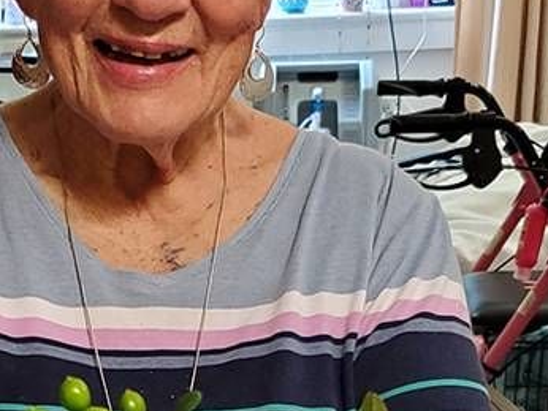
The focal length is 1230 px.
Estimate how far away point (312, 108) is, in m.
3.730
